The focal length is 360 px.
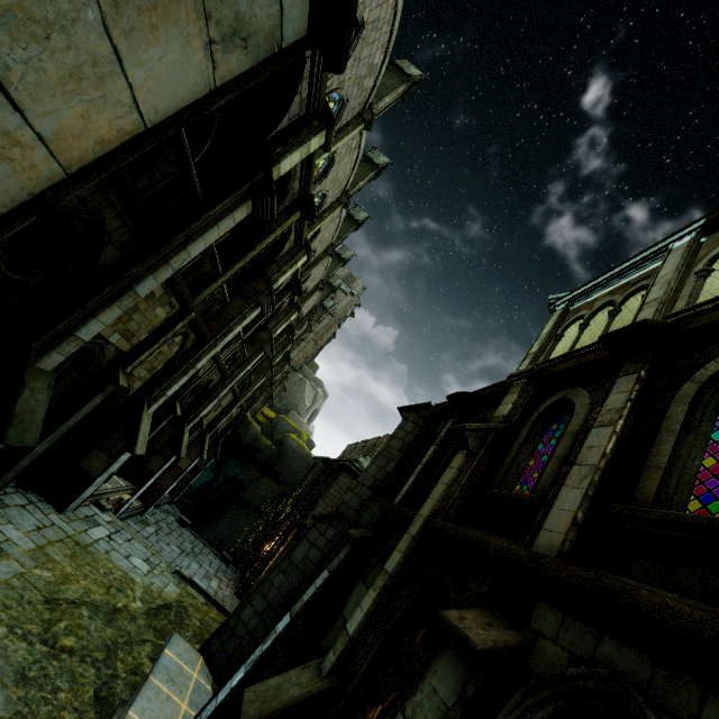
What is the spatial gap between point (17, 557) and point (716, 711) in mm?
11423

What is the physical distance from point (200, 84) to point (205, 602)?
1511 cm

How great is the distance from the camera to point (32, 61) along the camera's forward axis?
158 centimetres

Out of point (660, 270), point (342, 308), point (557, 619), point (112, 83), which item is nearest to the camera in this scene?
point (112, 83)

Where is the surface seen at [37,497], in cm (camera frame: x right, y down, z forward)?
(-940, 402, 1050)

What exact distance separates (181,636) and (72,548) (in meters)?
3.74

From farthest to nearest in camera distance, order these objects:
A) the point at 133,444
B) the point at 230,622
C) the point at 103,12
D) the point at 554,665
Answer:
the point at 133,444 → the point at 230,622 → the point at 554,665 → the point at 103,12

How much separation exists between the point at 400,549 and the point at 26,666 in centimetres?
652

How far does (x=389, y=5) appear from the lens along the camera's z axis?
1367cm

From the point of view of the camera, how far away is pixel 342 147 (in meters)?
18.8

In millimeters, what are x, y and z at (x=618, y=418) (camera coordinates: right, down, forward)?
(3047, 694, 4230)

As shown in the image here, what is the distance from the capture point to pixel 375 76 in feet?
54.3

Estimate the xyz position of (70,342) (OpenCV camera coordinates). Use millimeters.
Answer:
(-5435, -327, 6754)

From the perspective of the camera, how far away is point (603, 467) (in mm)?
3924

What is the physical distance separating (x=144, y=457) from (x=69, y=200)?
47.0ft

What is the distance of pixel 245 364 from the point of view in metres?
19.0

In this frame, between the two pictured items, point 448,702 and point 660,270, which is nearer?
point 448,702

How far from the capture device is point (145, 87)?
2055 mm

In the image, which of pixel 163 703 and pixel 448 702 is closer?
pixel 448 702

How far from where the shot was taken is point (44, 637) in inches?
263

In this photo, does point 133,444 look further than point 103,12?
Yes

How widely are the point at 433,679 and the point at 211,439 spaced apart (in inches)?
1021

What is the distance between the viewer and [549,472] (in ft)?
16.1
